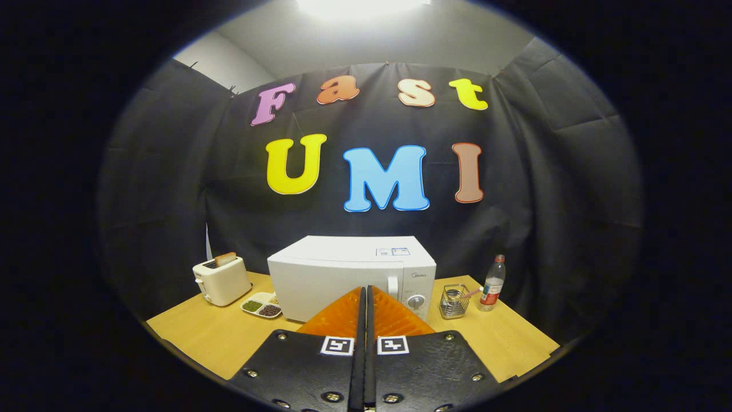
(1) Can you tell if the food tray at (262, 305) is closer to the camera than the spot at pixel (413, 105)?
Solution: yep
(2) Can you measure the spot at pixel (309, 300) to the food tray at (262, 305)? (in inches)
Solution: 10.3 inches
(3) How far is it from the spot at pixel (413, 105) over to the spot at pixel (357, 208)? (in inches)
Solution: 23.9 inches
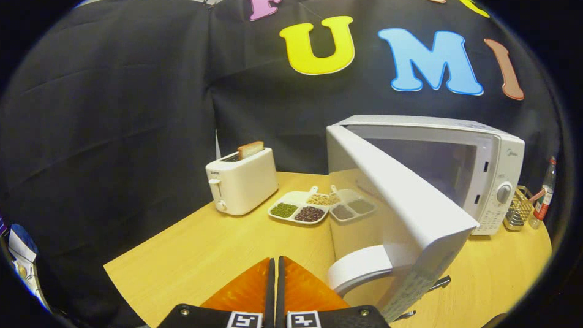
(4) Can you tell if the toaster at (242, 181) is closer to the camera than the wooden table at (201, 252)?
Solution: nope
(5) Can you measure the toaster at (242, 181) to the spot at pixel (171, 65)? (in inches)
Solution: 29.9 inches
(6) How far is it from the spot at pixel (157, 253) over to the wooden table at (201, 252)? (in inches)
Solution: 5.4 inches
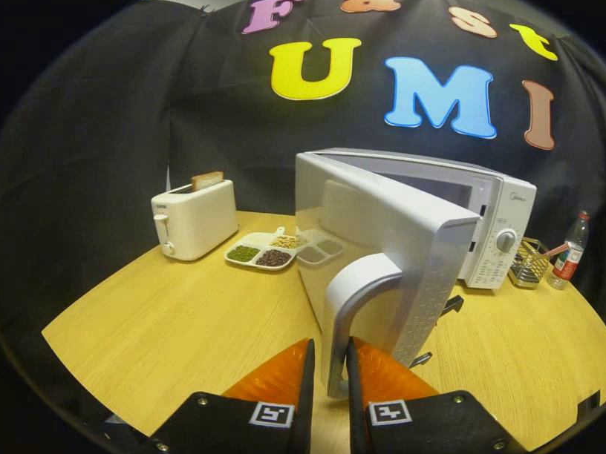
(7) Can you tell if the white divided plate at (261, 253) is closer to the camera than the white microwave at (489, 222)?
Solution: nope
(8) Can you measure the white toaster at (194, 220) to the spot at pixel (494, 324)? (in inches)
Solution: 23.5 inches
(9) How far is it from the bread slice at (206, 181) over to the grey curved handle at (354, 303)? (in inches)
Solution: 20.3 inches
